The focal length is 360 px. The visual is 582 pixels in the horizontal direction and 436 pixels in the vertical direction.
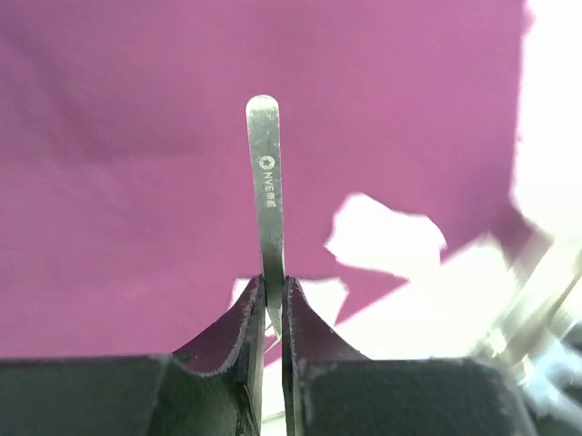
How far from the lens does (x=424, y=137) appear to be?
268 millimetres

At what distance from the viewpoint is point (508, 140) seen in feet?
1.008

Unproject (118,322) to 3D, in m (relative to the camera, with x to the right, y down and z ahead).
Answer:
(-0.122, 0.069, 0.241)

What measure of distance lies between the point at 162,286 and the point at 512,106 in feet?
1.009

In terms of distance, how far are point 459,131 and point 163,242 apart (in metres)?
0.237

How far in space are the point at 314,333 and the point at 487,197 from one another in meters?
0.310

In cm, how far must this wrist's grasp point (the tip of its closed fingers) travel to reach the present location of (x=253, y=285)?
2.2

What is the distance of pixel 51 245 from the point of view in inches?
7.86

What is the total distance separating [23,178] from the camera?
0.178 meters

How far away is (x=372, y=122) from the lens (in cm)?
24.3

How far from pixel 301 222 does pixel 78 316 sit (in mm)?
161

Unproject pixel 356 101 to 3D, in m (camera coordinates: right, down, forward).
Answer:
(0.039, -0.078, 0.231)

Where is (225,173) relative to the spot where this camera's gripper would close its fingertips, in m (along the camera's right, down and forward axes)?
(-0.036, -0.054, 0.072)

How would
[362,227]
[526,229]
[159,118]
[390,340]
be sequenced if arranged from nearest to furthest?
[159,118], [362,227], [526,229], [390,340]

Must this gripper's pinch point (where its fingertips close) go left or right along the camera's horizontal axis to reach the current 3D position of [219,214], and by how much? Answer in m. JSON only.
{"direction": "left", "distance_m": 0.042}

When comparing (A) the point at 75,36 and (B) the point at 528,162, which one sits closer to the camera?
(A) the point at 75,36

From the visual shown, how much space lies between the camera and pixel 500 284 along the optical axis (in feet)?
1.417

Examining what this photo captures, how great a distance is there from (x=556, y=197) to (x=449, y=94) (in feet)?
0.754

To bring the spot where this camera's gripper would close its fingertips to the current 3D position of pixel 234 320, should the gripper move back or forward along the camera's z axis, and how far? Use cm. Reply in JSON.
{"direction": "back", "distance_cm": 5.3}

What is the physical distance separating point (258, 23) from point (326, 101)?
2.40 inches

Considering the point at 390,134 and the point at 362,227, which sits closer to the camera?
the point at 390,134

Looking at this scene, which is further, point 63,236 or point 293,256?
point 293,256

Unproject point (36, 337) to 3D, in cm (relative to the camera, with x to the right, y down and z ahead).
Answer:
(-16.5, 7.4, 22.3)

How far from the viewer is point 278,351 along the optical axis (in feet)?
0.244

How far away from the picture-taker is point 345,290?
1.040 feet

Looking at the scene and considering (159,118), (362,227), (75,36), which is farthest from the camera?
(362,227)

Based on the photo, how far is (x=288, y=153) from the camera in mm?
231
